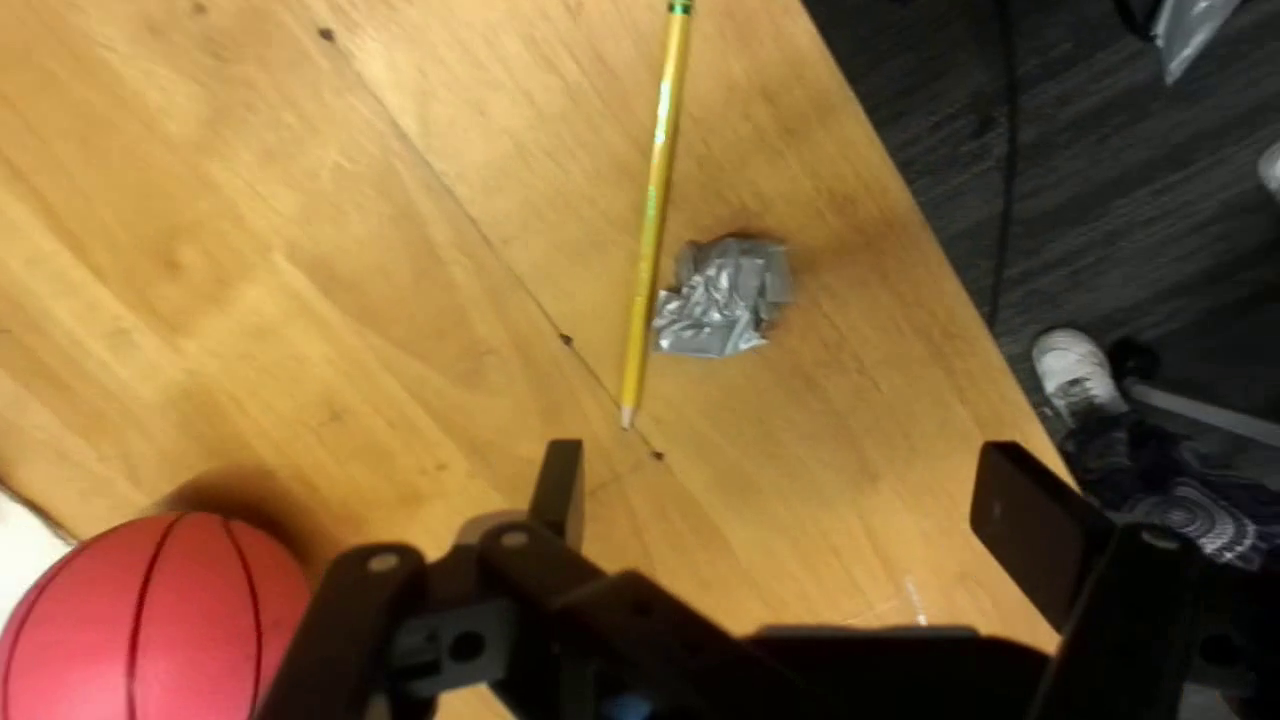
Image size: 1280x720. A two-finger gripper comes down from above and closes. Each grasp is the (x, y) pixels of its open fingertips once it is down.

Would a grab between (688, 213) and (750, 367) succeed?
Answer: Yes

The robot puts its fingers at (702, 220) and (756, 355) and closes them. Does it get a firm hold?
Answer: Yes

